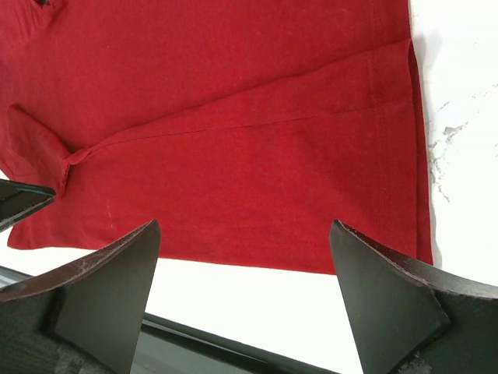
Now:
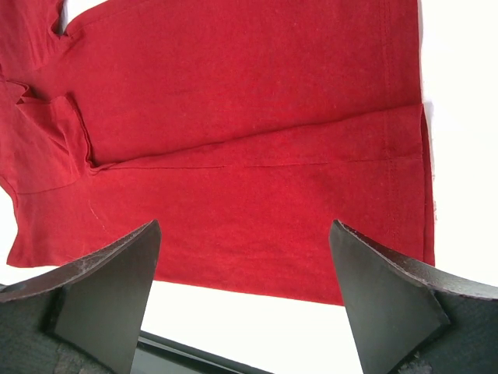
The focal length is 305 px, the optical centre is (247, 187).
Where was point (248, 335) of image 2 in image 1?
[238, 310]
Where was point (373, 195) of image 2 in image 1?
[360, 149]
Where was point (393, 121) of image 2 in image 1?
[378, 62]
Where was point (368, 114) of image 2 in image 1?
[351, 57]
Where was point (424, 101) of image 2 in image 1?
[414, 37]
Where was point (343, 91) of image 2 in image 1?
[325, 35]
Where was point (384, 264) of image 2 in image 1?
on the gripper
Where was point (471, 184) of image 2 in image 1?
[468, 128]
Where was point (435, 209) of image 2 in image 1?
[429, 160]
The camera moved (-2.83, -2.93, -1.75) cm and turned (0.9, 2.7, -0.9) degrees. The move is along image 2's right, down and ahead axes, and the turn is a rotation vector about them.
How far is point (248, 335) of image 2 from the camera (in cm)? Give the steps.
Match in image 1: (238, 310)
Lens distortion: small
With the camera's turn undone = (238, 310) rotated by (-0.9, -2.7, 0.9) degrees = (221, 316)
Disparity in x = 221 - 248 = -27 px
Pixels from centre = 221 - 247 = -26 px
Depth = (focal length · move right - pixels from centre · move ahead) / disparity = (305 · (-2.83) - (-26) · (-1.75)) / (-27) = (-863.15 - 45.5) / (-27) = -908.65 / (-27) = 33.7 cm
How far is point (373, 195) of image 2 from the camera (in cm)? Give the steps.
Match in image 1: (360, 149)
Lens distortion: small
With the camera's turn undone = (360, 149) rotated by (-0.9, -2.7, 0.9) degrees = (344, 156)
Disparity in y = 156 - 195 = -39 px
Pixels from centre = 156 - 187 = -31 px
Depth = (focal length · move down - pixels from centre · move ahead) / disparity = (305 · (-2.93) - (-31) · (-1.75)) / (-39) = (-893.65 - 54.25) / (-39) = -947.9 / (-39) = 24.3 cm
